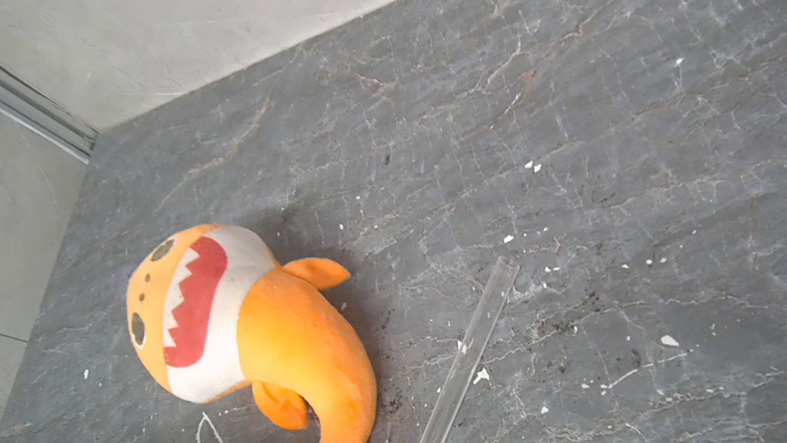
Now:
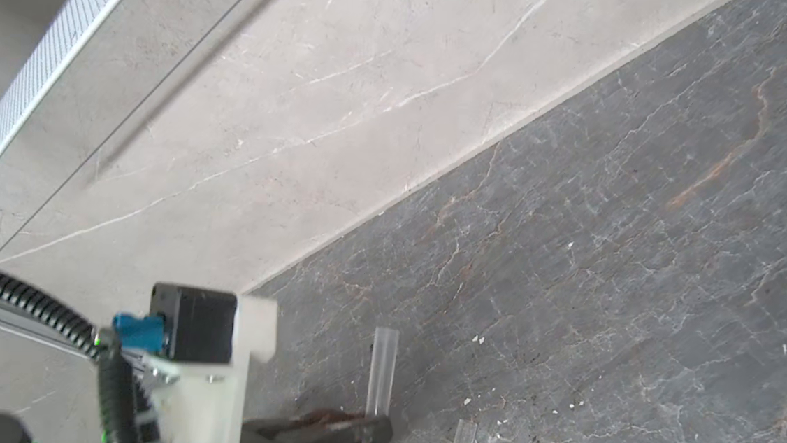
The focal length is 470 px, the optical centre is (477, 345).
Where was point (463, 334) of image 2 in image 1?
[513, 157]
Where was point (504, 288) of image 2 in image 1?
[577, 107]
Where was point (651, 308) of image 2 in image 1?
[779, 156]
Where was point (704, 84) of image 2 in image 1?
out of view
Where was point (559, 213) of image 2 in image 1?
[668, 18]
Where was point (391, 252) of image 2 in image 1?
[426, 43]
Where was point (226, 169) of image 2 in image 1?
out of view
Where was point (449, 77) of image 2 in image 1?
out of view
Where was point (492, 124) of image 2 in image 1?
out of view
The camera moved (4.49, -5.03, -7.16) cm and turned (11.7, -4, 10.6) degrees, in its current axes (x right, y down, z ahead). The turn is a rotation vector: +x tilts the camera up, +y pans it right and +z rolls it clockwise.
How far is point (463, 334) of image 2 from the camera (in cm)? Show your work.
In image 1: (513, 157)
Lens distortion: small, but non-square pixels can throw off triangulation
Depth ~ 42.4 cm
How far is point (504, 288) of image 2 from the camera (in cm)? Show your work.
In image 1: (577, 107)
Lens distortion: small, but non-square pixels can throw off triangulation
Depth ~ 41.7 cm
